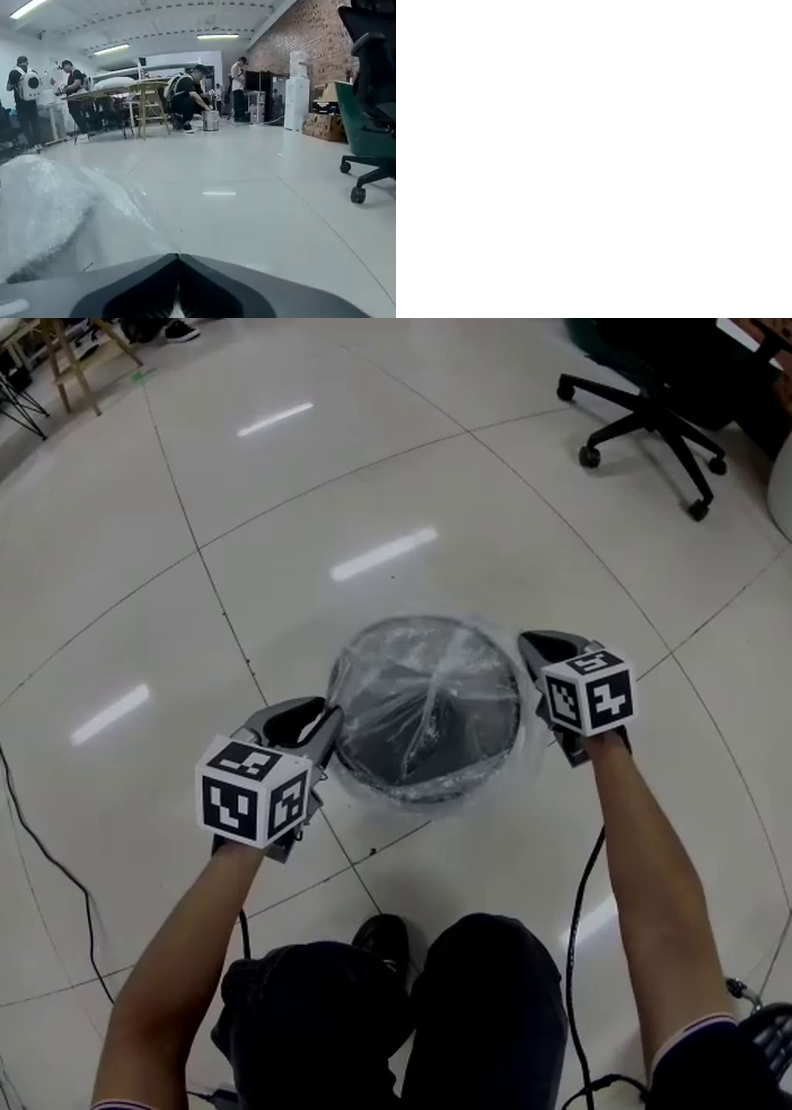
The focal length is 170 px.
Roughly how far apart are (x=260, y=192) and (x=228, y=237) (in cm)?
30.7

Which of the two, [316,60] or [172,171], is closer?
[172,171]

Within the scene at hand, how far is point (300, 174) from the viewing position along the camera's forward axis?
2.765 ft

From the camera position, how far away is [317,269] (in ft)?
0.976

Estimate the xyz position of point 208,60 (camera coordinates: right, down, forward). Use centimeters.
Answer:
(37.1, -320.4, 525.2)

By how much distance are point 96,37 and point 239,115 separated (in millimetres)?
4658

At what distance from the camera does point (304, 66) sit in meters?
2.345

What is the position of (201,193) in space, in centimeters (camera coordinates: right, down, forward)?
(1.5, 14.2, 68.4)

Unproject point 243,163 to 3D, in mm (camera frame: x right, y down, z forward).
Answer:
(280, 26, 1049)

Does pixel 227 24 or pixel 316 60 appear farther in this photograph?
pixel 227 24

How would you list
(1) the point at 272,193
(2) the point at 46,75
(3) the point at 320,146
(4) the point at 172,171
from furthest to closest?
(2) the point at 46,75 > (3) the point at 320,146 > (4) the point at 172,171 > (1) the point at 272,193

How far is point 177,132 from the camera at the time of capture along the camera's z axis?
2.622m

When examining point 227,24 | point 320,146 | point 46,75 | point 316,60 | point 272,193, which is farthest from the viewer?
point 227,24

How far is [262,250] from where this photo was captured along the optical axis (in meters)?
0.376

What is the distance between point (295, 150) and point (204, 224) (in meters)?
1.239

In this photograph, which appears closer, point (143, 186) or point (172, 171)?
point (143, 186)

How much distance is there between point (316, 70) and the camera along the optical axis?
233.7 cm

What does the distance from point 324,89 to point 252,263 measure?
2358mm

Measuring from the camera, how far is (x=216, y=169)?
0.967 m

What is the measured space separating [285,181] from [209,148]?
0.811 m

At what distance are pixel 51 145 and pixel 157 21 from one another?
401.2 cm

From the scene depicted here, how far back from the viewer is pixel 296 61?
237.1 cm

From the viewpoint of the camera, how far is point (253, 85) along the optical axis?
3.873 meters
